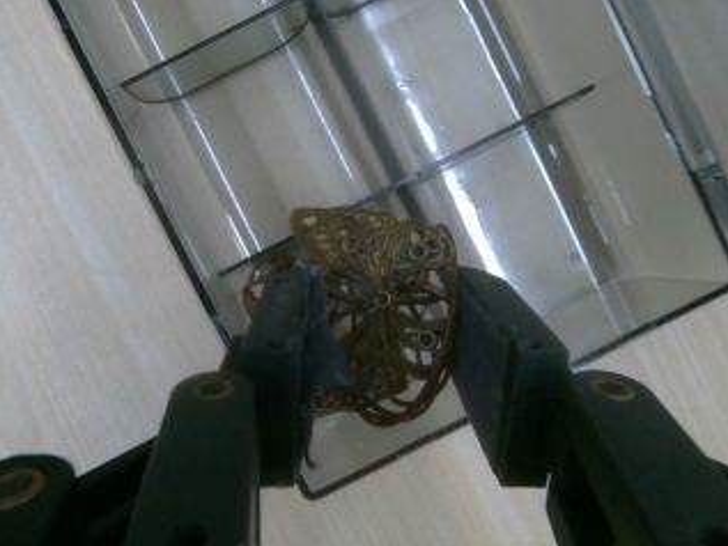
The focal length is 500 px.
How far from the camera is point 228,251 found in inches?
6.40

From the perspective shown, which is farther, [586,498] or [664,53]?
[664,53]

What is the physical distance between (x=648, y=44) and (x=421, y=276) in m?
0.134

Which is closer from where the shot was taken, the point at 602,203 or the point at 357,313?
the point at 357,313

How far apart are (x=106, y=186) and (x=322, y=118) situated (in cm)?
7.4

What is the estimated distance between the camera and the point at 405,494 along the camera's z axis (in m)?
0.173

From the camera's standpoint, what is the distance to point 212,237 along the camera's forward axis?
0.532ft

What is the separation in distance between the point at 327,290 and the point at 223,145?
8.5 cm

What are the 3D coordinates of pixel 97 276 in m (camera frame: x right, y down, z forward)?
(-0.088, 0.001, 0.160)

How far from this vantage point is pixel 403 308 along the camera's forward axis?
0.098 meters

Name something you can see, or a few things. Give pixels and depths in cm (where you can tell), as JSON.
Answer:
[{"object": "brass filigree ornament", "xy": [380, 267], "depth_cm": 9.7}, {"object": "clear plastic divider box", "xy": [536, 170]}]

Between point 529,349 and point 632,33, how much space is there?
14.8 cm

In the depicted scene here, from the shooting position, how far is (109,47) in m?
0.156

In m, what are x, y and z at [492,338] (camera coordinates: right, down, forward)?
(0.020, 0.010, 0.080)

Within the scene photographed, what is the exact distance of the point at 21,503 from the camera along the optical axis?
50mm

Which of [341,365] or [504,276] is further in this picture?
[504,276]

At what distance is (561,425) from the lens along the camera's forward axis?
71mm

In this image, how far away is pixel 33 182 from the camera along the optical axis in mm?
157
